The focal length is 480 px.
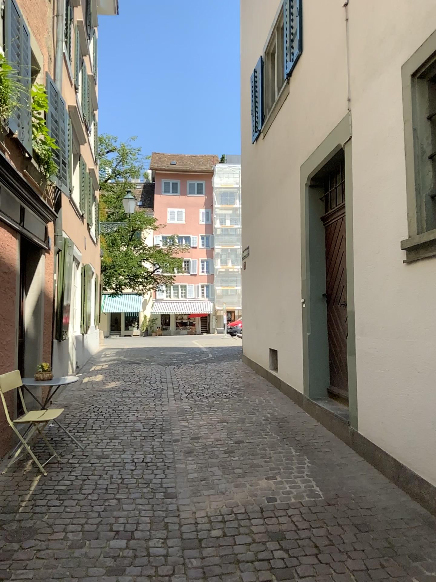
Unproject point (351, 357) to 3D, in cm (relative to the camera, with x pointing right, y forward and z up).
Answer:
(127, 463, -65)

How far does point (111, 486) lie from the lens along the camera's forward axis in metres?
3.74

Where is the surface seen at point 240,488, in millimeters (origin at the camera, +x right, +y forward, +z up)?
(166, 3686, -1516)

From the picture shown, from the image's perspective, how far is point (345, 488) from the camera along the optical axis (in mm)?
3645

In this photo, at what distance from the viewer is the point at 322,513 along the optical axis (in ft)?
10.6

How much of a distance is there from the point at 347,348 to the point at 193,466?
71.7 inches

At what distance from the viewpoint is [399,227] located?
3617 mm

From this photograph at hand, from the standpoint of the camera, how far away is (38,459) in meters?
4.30

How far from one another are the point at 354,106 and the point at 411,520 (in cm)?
351

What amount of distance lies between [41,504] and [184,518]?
1.02 metres

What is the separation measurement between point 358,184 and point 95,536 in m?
3.57

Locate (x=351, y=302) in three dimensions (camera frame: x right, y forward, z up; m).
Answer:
(1.26, 4.59, -0.12)

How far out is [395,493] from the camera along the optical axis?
3.56 meters

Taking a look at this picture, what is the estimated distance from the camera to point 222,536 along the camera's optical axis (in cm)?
298

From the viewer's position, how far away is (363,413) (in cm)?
443

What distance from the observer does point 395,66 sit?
370 cm
